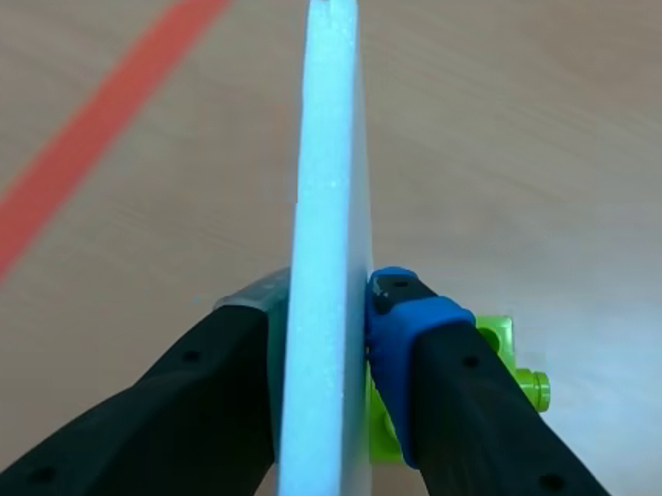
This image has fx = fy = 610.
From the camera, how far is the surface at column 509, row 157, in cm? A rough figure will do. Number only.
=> 22
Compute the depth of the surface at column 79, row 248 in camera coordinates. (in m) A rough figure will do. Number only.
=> 0.21
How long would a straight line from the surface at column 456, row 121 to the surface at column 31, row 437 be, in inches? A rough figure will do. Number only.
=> 7
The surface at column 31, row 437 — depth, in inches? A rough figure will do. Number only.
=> 7
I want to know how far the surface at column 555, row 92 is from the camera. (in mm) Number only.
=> 241
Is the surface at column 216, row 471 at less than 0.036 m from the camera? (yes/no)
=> No.
